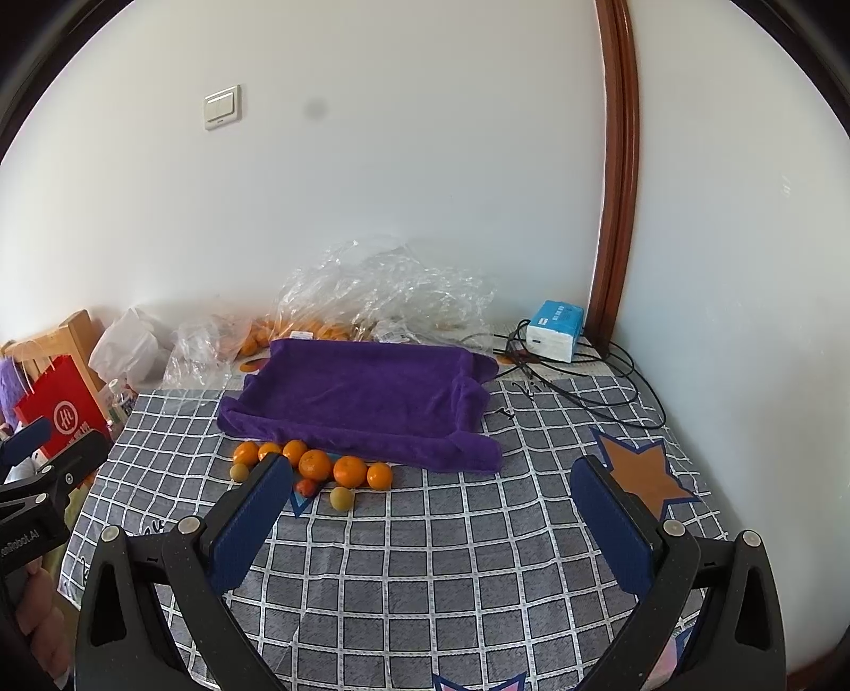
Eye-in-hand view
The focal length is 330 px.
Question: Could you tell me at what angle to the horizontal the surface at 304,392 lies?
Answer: Approximately 3 deg.

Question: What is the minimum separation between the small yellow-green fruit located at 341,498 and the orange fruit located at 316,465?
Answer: Approximately 3 cm.

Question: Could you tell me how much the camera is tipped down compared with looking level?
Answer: Approximately 32 deg.

